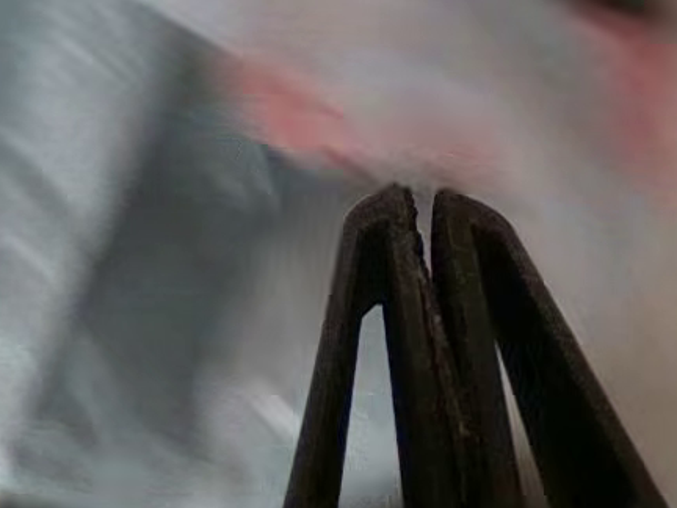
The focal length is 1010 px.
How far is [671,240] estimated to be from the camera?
1.644 feet

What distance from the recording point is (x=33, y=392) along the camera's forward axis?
0.905 ft

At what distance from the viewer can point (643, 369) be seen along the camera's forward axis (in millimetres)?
554

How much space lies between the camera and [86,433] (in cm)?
27.7

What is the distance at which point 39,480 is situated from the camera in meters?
0.277
